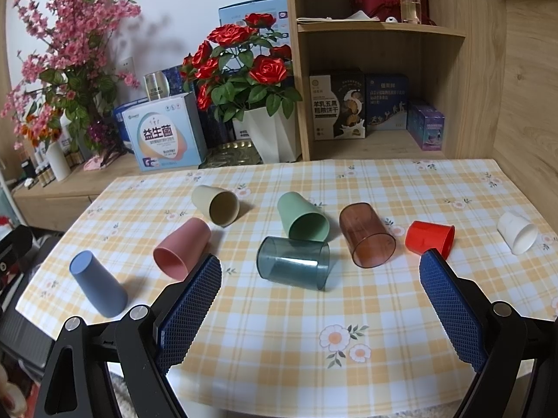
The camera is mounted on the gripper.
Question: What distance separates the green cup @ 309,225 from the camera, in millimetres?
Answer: It's 465 millimeters away.

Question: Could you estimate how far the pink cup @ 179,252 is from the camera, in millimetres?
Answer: Estimated at 361 millimeters.

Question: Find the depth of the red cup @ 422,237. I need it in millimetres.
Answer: Estimated at 379 millimeters.

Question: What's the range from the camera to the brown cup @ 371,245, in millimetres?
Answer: Around 376 millimeters.

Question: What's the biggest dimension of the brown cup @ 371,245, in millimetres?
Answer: Maybe 107 millimeters.

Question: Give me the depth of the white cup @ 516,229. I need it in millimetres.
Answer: It's about 360 millimeters away.

